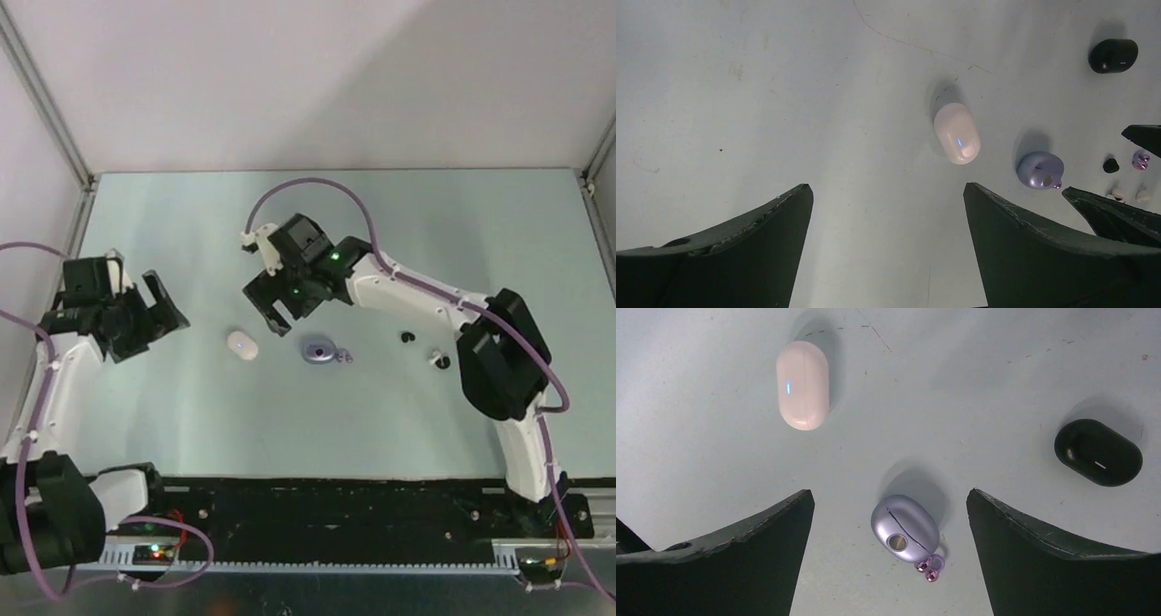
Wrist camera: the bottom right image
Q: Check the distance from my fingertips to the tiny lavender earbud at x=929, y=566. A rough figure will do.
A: 5 inches
